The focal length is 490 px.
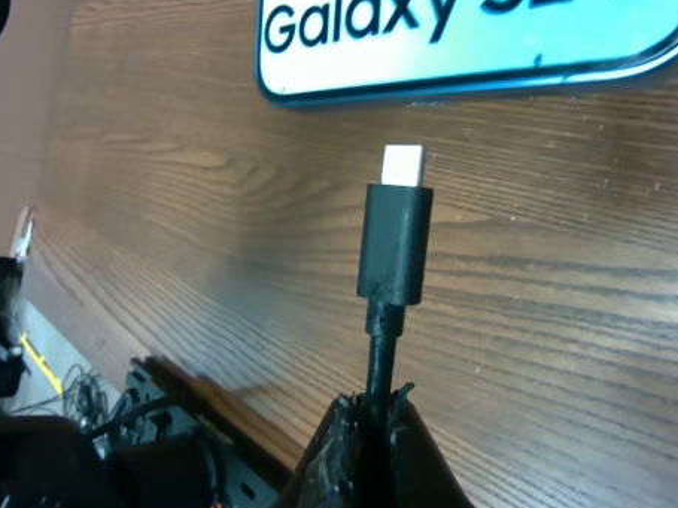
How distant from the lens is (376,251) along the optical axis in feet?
0.281

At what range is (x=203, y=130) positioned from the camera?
46.2 cm

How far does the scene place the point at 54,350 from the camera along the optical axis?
0.660 m

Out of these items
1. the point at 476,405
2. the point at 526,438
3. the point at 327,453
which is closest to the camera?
the point at 327,453

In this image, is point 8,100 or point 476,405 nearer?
point 476,405

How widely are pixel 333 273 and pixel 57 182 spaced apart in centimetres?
54.3

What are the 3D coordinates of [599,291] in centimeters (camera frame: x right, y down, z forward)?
(12.3, 1.8, 21.6)

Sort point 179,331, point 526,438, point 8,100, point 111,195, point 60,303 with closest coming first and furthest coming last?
point 526,438
point 179,331
point 111,195
point 60,303
point 8,100

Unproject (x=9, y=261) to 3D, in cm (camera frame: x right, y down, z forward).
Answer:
(-49.1, 1.1, 77.2)

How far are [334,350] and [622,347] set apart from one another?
17.8 cm

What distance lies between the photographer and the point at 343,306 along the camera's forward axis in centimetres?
32.5

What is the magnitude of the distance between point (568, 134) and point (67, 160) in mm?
662

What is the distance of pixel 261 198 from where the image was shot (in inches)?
15.53

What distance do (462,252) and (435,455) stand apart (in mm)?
208

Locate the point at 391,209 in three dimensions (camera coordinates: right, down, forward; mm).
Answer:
(9, -8, 84)

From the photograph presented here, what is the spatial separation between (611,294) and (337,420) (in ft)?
0.600

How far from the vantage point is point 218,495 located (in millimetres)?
348

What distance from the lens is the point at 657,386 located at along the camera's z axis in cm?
19.7

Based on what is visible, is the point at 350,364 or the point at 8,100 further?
the point at 8,100

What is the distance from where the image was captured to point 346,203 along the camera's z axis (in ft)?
1.084

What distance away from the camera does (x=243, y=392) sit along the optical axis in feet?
1.278

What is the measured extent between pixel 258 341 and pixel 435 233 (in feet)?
0.574

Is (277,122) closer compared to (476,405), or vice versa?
(476,405)
